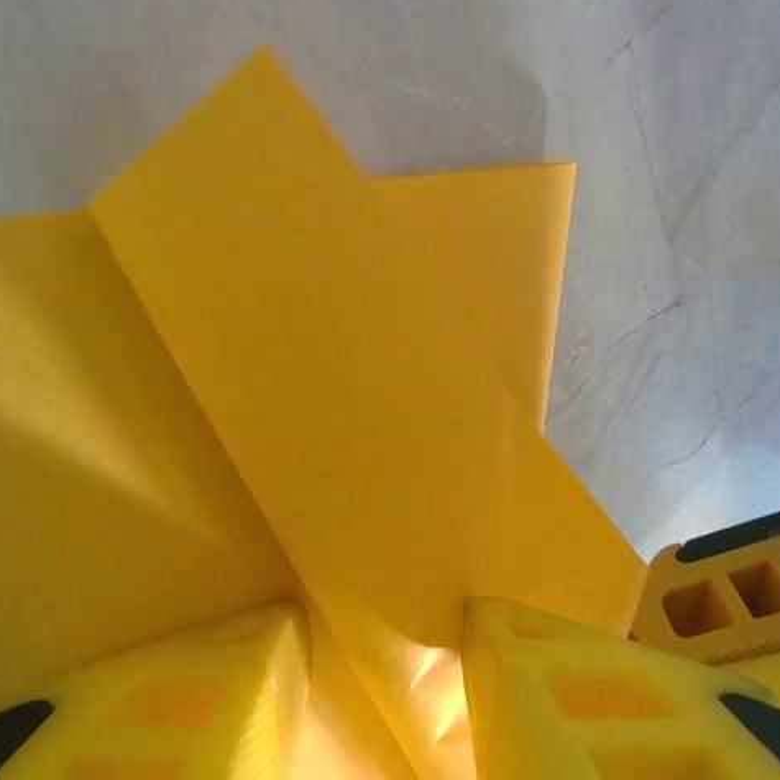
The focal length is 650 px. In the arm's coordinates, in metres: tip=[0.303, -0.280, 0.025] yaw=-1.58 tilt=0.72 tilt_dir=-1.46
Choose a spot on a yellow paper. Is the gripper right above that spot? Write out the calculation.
Yellow paper: at (411, 491)
Where the gripper would land: (380, 632)
Offset right in the picture ≈ 0.001 m
Offset up in the picture ≈ 0.026 m
Picture right, in the arm's axes = (cos(yaw), sin(yaw)) = (cos(-1.58), sin(-1.58)) = (-0.009, -1.000)
Picture up, in the arm's axes = (-sin(yaw), cos(yaw)) = (1.000, -0.009)
Move = offset right × picture right + offset up × picture up = 0.001 × (-0.009, -1.000) + 0.026 × (1.000, -0.009) = (0.026, -0.001) m
Target = tip + move = (0.303, -0.280) + (0.026, -0.001) = (0.329, -0.281) m
Length of the move = √(0.026² + (-0.001)²) = 0.026 m
Lined up (within 0.02 m)? 0.026 ≥ 0.02, so no
